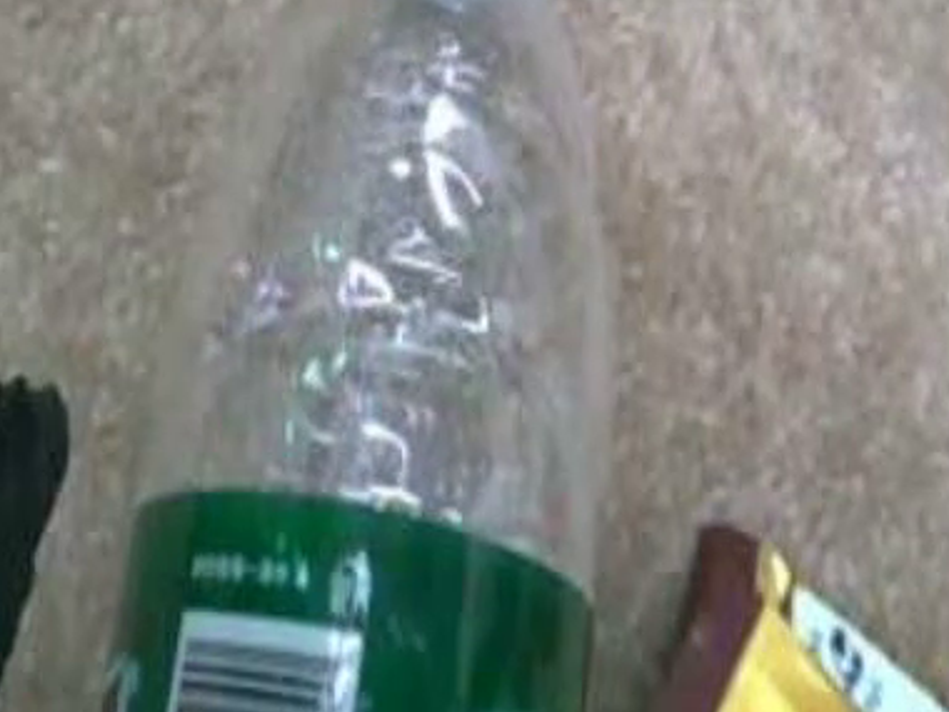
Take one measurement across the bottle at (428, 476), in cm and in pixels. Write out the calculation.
Physical size ≈ 5.5 cm
Endpoints: (147, 441), (598, 498)
Size in the image = sqrt((598 - 147)^2 + (498 - 441)^2) = 455 px
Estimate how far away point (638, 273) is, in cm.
21.0
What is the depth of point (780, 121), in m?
0.22
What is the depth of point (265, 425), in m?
0.14
